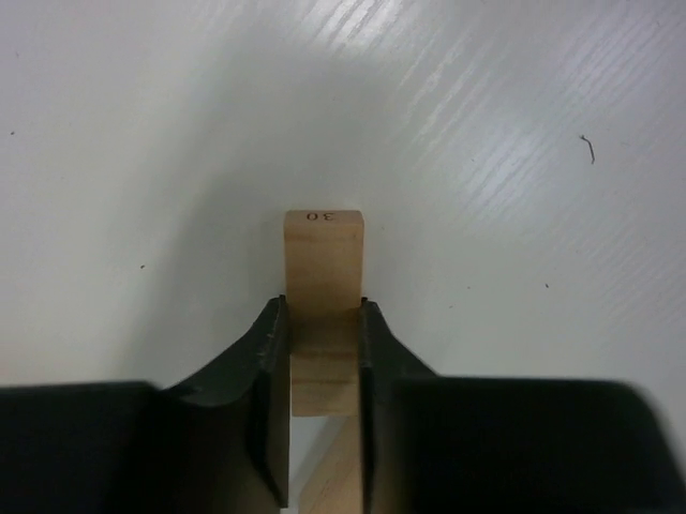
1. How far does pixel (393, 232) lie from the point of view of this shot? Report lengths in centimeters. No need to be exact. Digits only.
14
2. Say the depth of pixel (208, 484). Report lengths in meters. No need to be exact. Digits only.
0.06
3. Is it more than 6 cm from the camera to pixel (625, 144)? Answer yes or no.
Yes.
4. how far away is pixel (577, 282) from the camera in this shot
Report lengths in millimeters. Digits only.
153
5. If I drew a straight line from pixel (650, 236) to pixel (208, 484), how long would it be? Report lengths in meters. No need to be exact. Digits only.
0.16
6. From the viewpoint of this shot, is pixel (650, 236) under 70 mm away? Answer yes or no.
No.
